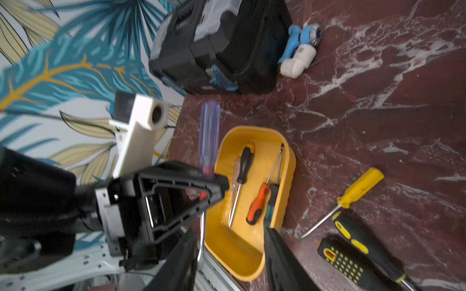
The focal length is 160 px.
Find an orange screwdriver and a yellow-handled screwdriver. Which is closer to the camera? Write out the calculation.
Orange screwdriver: at (256, 207), depth ≈ 32.3 cm
Yellow-handled screwdriver: at (372, 176), depth ≈ 22.7 cm
Comparison: 22.7 < 32.3
Closer: yellow-handled screwdriver
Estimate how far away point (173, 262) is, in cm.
6.7
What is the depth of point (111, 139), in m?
0.597
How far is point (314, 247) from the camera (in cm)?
26.7
